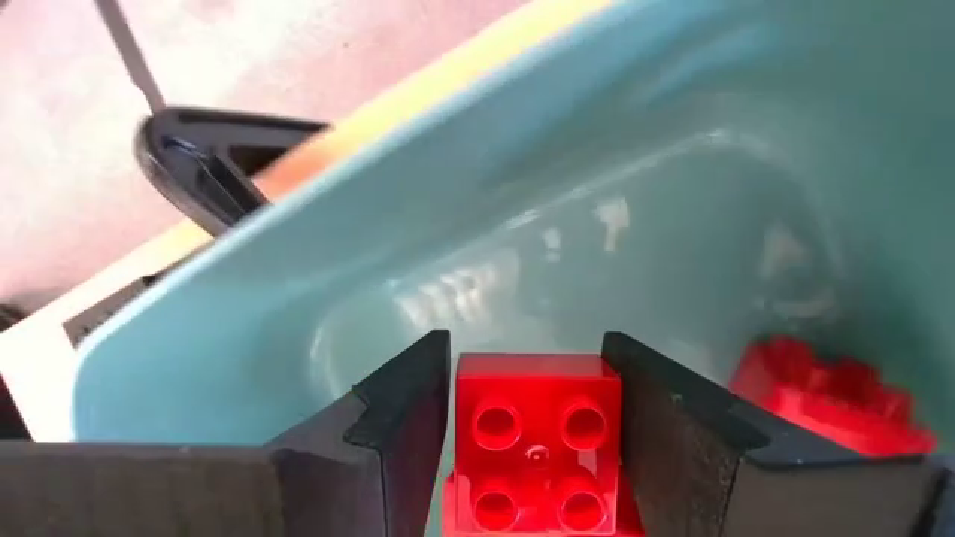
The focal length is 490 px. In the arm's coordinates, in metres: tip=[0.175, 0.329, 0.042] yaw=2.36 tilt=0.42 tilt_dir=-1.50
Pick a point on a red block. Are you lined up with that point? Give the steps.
Red block: at (536, 442)
Where the gripper would land: (526, 357)
Error right in the picture ≈ 0.007 m
Error up in the picture ≈ -0.010 m
Picture right, in the arm's axes = (cos(yaw), sin(yaw)) = (cos(2.36), sin(2.36)) = (-0.710, 0.704)
Picture up, in the arm's axes = (-sin(yaw), cos(yaw)) = (-0.704, -0.710)
Move = error right × picture right + error up × picture up = 0.007 × (-0.710, 0.704) + (-0.010) × (-0.704, -0.710) = (0.002, 0.012) m
Target = tip + move = (0.175, 0.329) + (0.002, 0.012) = (0.177, 0.341) m
Length of the move = √(0.002² + 0.012²) = 0.012 m
Lined up (within 0.02 m)? 0.012 < 0.02, so yes
